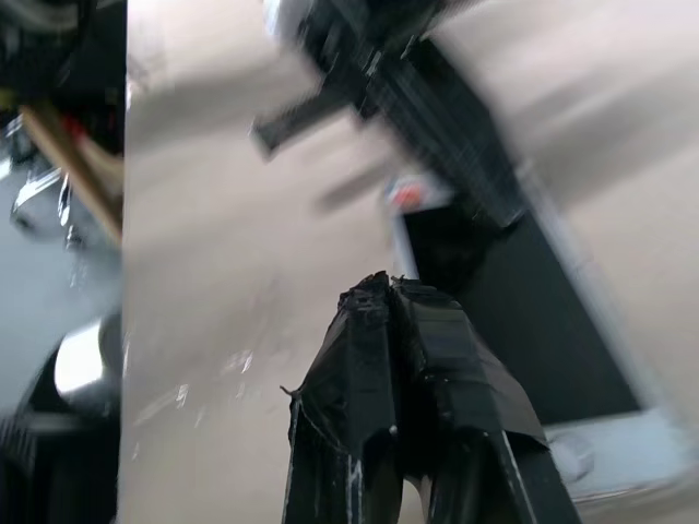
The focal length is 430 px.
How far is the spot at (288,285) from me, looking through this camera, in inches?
The spot at (288,285) sits about 6.7 inches away.
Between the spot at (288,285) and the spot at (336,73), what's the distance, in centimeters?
About 8.1 centimeters apart.
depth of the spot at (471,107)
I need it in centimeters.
About 14.4 centimeters from the camera.
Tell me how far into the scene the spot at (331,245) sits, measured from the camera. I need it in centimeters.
17.7 centimeters.
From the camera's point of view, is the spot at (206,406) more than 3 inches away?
Yep
